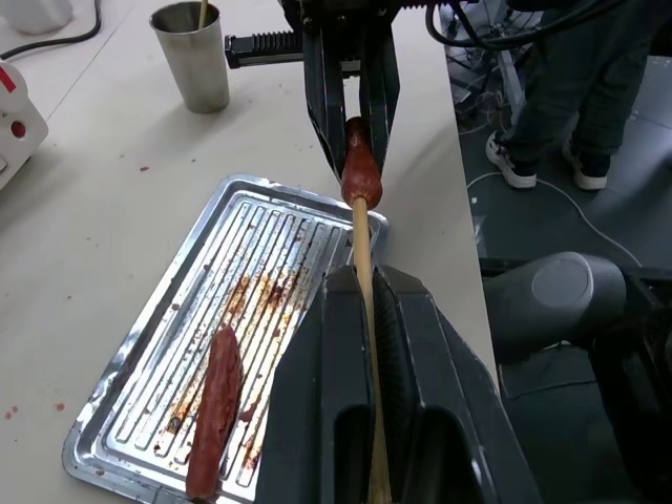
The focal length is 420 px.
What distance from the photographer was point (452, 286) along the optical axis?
0.961 ft

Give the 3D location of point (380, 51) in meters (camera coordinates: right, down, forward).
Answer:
(0.020, -0.090, 0.181)

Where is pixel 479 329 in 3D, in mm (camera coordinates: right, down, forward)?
(95, 49, 274)

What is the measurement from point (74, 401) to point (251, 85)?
13.84 inches

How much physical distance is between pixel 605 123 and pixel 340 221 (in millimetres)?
1341

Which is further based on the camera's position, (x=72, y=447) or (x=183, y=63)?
(x=183, y=63)

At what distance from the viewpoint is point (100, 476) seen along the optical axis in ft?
0.74

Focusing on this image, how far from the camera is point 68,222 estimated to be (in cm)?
34.8

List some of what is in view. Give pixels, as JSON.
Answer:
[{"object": "skewer", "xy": [364, 276]}]

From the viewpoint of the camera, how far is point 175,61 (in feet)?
1.29

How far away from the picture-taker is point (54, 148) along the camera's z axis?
406 mm

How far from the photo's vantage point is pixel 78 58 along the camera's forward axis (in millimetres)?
508

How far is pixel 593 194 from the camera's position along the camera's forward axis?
56.84 inches

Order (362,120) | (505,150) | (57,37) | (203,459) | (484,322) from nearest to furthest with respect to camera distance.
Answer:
1. (362,120)
2. (203,459)
3. (484,322)
4. (57,37)
5. (505,150)

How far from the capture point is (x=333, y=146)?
16.1 cm

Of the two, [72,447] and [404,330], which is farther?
[72,447]

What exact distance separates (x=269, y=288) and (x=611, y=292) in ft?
1.14

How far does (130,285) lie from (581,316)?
1.370 ft
